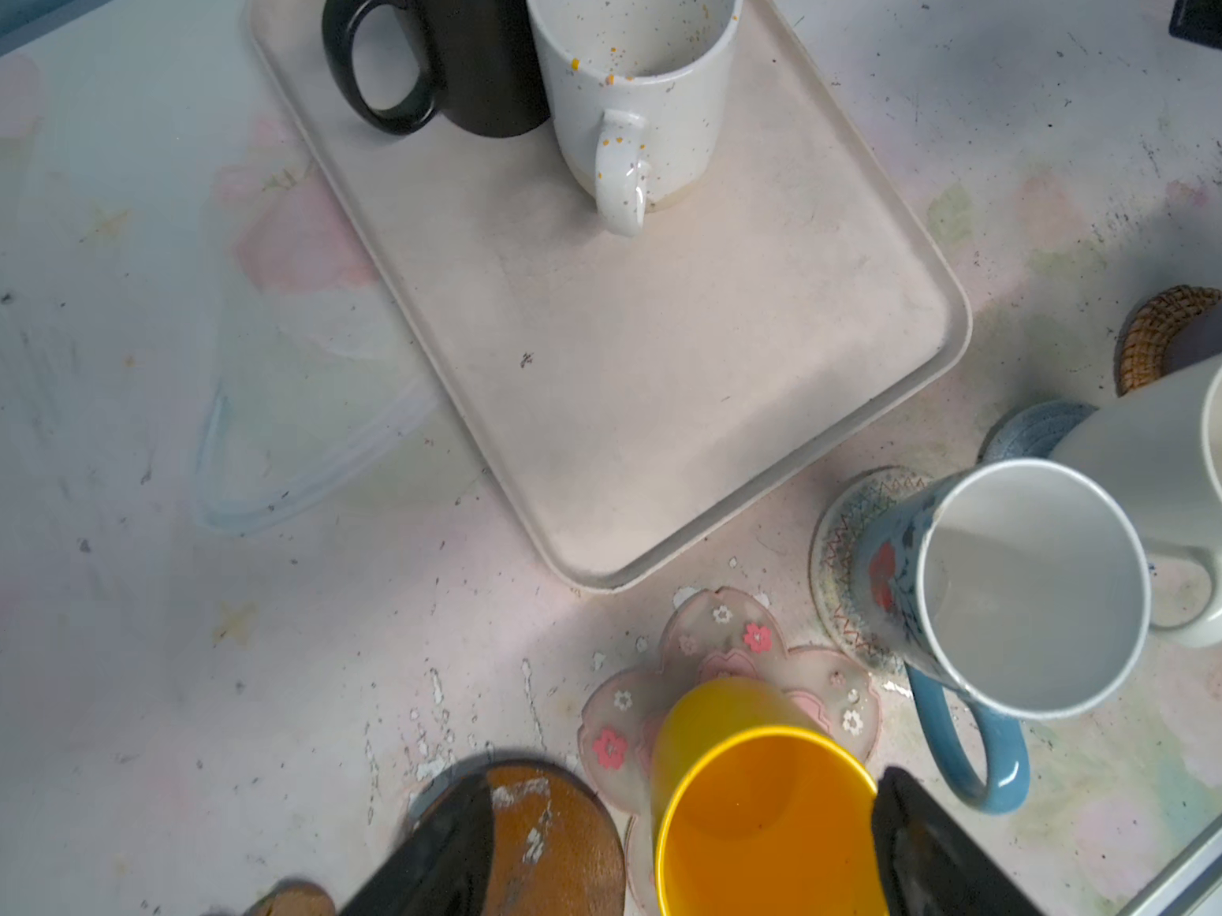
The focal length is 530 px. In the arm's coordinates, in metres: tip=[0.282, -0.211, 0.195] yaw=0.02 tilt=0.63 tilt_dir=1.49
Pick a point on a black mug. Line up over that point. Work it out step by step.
Black mug: at (461, 11)
Where the gripper would land: (649, 653)
Offset right in the image ≈ -0.086 m
Offset up in the image ≈ 0.270 m
Image right, in the arm's axes = (cos(yaw), sin(yaw)) = (cos(0.02), sin(0.02)) = (1.000, 0.020)
Image up, in the arm's axes = (-sin(yaw), cos(yaw)) = (-0.020, 1.000)
Move = offset right * image right + offset up * image up = -0.086 * (1.000, 0.020) + 0.270 * (-0.020, 1.000) = (-0.091, 0.268) m
Goal = tip + move = (0.282, -0.211) + (-0.091, 0.268) = (0.191, 0.057) m
Distance to move = sqrt((-0.091)^2 + 0.268^2) = 0.283 m
Lined up already (within 0.02 m)? 0.283 >= 0.02, so no
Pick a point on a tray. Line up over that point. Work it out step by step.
Tray: at (656, 369)
Where the gripper would land: (649, 653)
Offset right in the image ≈ 0.003 m
Offset up in the image ≈ 0.143 m
Image right, in the arm's axes = (cos(yaw), sin(yaw)) = (cos(0.02), sin(0.02)) = (1.000, 0.020)
Image up, in the arm's axes = (-sin(yaw), cos(yaw)) = (-0.020, 1.000)
Move = offset right * image right + offset up * image up = 0.003 * (1.000, 0.020) + 0.143 * (-0.020, 1.000) = (0.000, 0.143) m
Goal = tip + move = (0.282, -0.211) + (0.000, 0.143) = (0.282, -0.068) m
Distance to move = sqrt(0.000^2 + 0.143^2) = 0.143 m
Lined up already (within 0.02 m)? 0.143 >= 0.02, so no
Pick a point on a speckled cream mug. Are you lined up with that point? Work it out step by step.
Speckled cream mug: at (635, 37)
Where the gripper would land: (649, 653)
Offset right in the image ≈ -0.009 m
Offset up in the image ≈ 0.281 m
Image right, in the arm's axes = (cos(yaw), sin(yaw)) = (cos(0.02), sin(0.02)) = (1.000, 0.020)
Image up, in the arm's axes = (-sin(yaw), cos(yaw)) = (-0.020, 1.000)
Move = offset right * image right + offset up * image up = -0.009 * (1.000, 0.020) + 0.281 * (-0.020, 1.000) = (-0.015, 0.281) m
Goal = tip + move = (0.282, -0.211) + (-0.015, 0.281) = (0.267, 0.070) m
Distance to move = sqrt((-0.015)^2 + 0.281^2) = 0.281 m
Lined up (within 0.02 m)? 0.281 >= 0.02, so no
